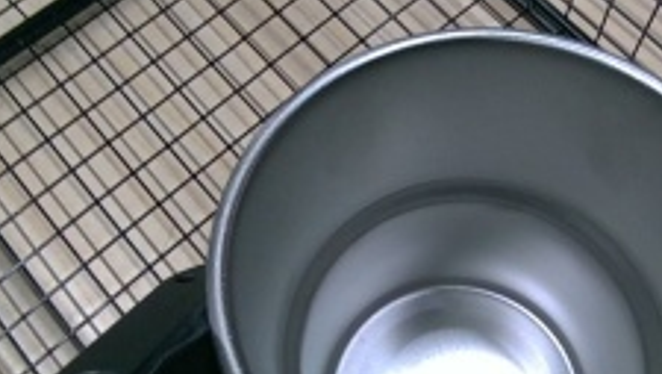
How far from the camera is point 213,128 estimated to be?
0.671 ft

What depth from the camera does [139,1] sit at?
0.744 ft

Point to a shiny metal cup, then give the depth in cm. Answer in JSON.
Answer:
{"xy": [481, 334], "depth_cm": 12.7}

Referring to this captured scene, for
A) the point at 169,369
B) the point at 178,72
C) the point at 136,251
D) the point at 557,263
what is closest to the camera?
the point at 169,369

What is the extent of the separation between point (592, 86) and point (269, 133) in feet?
0.148

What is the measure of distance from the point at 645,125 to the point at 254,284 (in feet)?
0.191

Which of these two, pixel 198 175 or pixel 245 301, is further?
pixel 198 175

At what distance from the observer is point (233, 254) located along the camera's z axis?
0.254 feet

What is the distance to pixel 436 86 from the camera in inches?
3.68

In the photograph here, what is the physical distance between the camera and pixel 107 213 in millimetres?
196

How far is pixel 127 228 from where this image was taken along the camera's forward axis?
0.196m

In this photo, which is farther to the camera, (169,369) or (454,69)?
(454,69)

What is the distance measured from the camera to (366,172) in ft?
0.327

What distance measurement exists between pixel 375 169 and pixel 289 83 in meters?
0.112

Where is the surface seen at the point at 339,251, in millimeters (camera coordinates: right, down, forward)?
(2, 11, 107)

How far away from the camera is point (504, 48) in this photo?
89 mm

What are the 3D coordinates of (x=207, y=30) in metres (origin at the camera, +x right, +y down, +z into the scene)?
(-0.038, -0.049, 0.220)

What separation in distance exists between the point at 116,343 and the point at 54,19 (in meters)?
0.180
